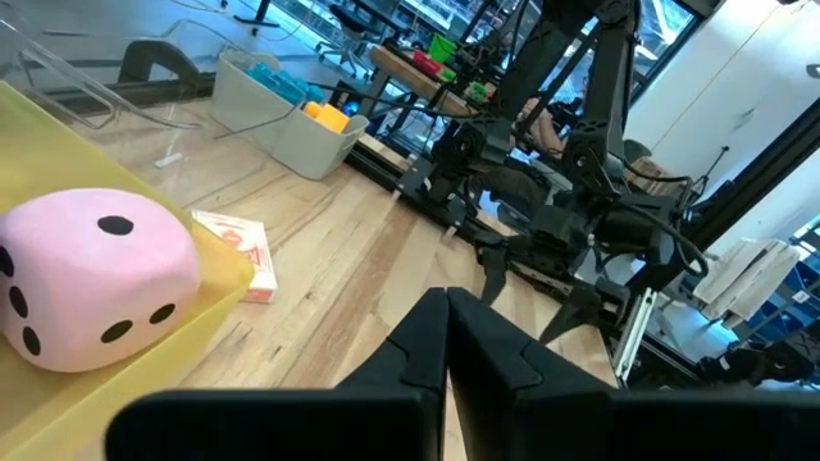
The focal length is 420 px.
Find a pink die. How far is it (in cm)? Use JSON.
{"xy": [100, 264], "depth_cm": 21.0}
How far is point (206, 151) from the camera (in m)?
0.490
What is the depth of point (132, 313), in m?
0.230
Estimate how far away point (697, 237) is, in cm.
60.6
